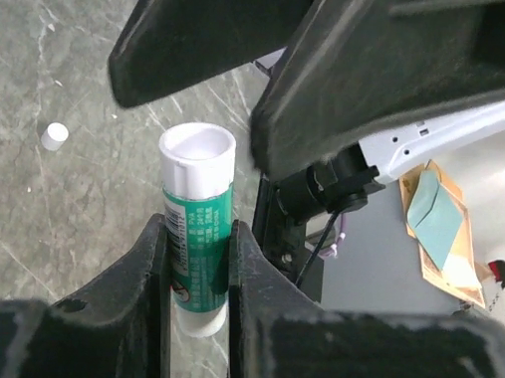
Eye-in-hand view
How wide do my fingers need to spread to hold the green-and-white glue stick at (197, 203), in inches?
0.7 inches
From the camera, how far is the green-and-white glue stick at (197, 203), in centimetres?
10.9 centimetres
